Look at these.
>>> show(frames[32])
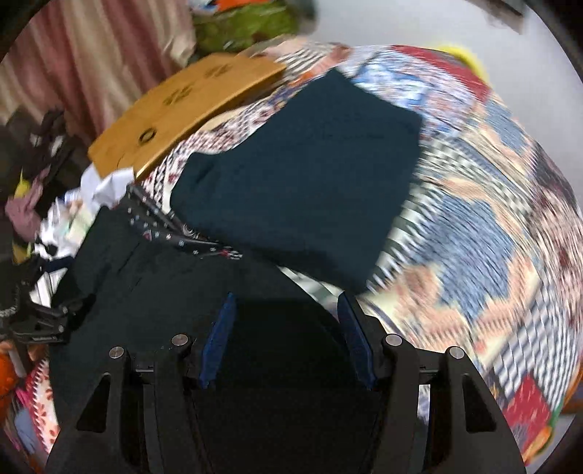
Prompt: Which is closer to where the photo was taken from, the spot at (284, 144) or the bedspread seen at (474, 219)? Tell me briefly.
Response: That's the bedspread seen at (474, 219).

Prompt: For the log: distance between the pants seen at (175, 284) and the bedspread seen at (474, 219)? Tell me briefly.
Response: 0.284 metres or so.

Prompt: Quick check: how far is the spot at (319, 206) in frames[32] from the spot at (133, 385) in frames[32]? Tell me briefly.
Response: It's about 0.186 metres.

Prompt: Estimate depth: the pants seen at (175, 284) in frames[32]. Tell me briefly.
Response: It's 0.182 metres away.

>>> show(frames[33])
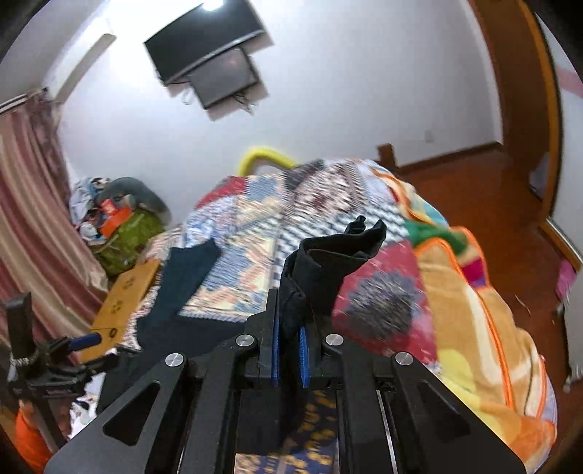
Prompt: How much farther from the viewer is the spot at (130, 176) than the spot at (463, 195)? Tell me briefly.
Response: Looks like 0.393 metres.

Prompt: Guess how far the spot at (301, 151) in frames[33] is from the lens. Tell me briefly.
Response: Estimated at 1.478 metres.

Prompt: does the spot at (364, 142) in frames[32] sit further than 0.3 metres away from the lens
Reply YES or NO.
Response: NO

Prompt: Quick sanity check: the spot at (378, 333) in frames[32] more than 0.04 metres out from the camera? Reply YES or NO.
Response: YES

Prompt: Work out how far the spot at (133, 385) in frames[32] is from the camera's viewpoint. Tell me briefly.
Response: I'd estimate 0.054 metres.

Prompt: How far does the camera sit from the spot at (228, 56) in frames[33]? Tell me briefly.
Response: It's roughly 0.997 metres from the lens.

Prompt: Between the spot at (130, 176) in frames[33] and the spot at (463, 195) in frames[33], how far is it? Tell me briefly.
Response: Around 2.497 metres, point to point.

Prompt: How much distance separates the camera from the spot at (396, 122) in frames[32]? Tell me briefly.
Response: Maybe 0.256 metres.

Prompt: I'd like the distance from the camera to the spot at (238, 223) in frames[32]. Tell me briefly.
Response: I'd say 0.216 metres.

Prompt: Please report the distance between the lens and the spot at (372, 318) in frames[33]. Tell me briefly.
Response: It's about 0.302 metres away.

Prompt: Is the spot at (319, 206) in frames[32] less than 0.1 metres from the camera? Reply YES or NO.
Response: NO

